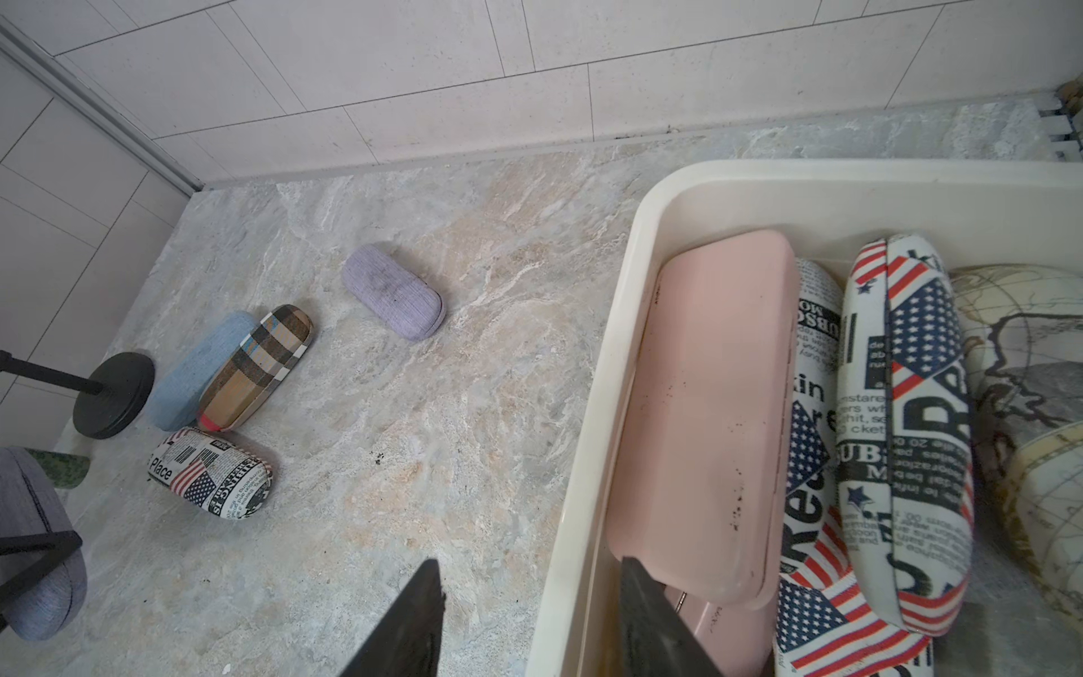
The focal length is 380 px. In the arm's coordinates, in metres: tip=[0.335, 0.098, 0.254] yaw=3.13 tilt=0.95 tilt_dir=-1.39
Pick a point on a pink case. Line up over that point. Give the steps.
Pink case: at (703, 410)
Spot straight below the gripper: (569, 570)
Gap right in the picture ≈ 0.063 m
Gap up in the picture ≈ 0.061 m
Picture right, in the arm's axes = (cos(yaw), sin(yaw)) = (cos(3.13), sin(3.13)) = (-1.000, 0.012)
Picture up, in the arm's axes = (-sin(yaw), cos(yaw)) = (-0.012, -1.000)
Move = gap right × picture right + gap up × picture up = 0.063 × (-1.000, 0.012) + 0.061 × (-0.012, -1.000) = (-0.064, -0.060) m
New position = tip + move = (0.335, 0.098) + (-0.064, -0.060) = (0.271, 0.038) m
Distance to move = √((-0.064)² + (-0.060)²) = 0.088 m
Already lined up (within 0.02 m)? 0.088 ≥ 0.02, so no
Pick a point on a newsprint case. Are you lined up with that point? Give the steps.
Newsprint case: at (211, 480)
Spot straight below the gripper: (569, 570)
Gap right in the picture ≈ -0.393 m
Gap up in the picture ≈ 0.069 m
Picture right, in the arm's axes = (cos(yaw), sin(yaw)) = (cos(3.13), sin(3.13)) = (-1.000, 0.012)
Picture up, in the arm's axes = (-sin(yaw), cos(yaw)) = (-0.012, -1.000)
Move = gap right × picture right + gap up × picture up = -0.393 × (-1.000, 0.012) + 0.069 × (-0.012, -1.000) = (0.392, -0.074) m
New position = tip + move = (0.335, 0.098) + (0.392, -0.074) = (0.727, 0.024) m
Distance to move = √(0.392² + (-0.074)²) = 0.399 m
Lined up (within 0.02 m)? 0.399 ≥ 0.02, so no
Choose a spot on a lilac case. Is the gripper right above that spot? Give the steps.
Lilac case: at (392, 290)
Spot straight below the gripper: (569, 570)
Gap right in the picture ≈ -0.209 m
Gap up in the picture ≈ 0.256 m
Picture right, in the arm's axes = (cos(yaw), sin(yaw)) = (cos(3.13), sin(3.13)) = (-1.000, 0.012)
Picture up, in the arm's axes = (-sin(yaw), cos(yaw)) = (-0.012, -1.000)
Move = gap right × picture right + gap up × picture up = -0.209 × (-1.000, 0.012) + 0.256 × (-0.012, -1.000) = (0.206, -0.259) m
New position = tip + move = (0.335, 0.098) + (0.206, -0.259) = (0.541, -0.161) m
Distance to move = √(0.206² + (-0.259)²) = 0.331 m
Lined up (within 0.02 m)? 0.331 ≥ 0.02, so no
